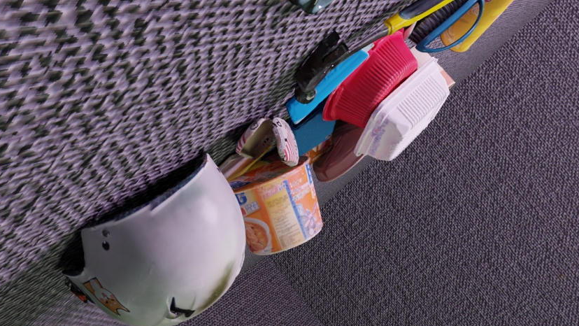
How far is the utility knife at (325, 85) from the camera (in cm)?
91.1
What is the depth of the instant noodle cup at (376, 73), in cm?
100.7
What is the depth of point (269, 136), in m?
0.85
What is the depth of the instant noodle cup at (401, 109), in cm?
102.6
